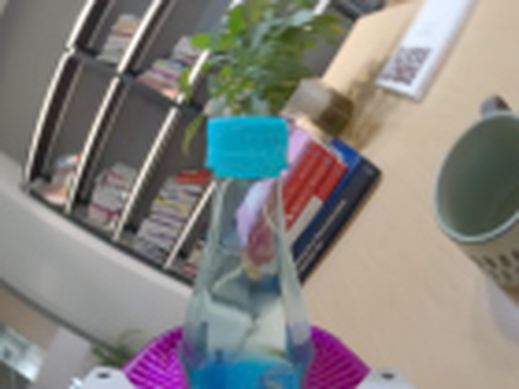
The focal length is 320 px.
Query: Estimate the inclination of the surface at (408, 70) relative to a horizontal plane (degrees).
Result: 0
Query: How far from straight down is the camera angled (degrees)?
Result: 77
